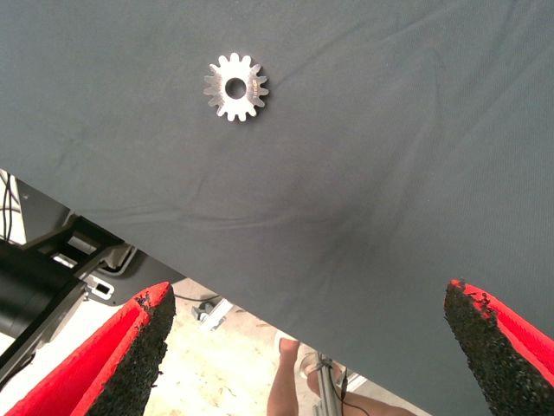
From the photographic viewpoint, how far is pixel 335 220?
0.329 metres

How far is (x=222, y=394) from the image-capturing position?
152.8cm

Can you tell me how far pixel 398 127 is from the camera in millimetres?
292

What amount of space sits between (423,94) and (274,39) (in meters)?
0.132

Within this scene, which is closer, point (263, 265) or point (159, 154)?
point (159, 154)

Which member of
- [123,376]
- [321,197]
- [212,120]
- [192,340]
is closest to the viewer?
[123,376]

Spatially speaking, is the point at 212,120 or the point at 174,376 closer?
the point at 212,120

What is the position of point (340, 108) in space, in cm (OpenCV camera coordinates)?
(5.0, -8.1, 28.6)

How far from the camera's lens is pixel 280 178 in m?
0.312

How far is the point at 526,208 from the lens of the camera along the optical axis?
321 mm

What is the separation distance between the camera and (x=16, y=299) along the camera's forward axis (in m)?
0.512

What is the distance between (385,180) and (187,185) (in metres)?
0.187

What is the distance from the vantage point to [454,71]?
0.895 ft

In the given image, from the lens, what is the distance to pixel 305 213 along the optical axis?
0.326 meters

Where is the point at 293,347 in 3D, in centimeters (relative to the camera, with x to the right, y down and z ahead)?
(4.4, 59.3, 136.0)

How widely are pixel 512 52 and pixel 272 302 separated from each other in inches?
12.68

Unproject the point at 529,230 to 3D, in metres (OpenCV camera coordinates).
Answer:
(0.248, 0.028, 0.330)

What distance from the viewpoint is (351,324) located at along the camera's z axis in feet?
1.248

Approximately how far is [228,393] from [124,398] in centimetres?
169.5

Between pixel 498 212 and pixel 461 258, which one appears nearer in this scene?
pixel 498 212

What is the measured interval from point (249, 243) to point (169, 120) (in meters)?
0.139

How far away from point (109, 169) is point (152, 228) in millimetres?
69

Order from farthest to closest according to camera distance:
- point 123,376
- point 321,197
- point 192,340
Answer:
point 192,340 > point 321,197 > point 123,376
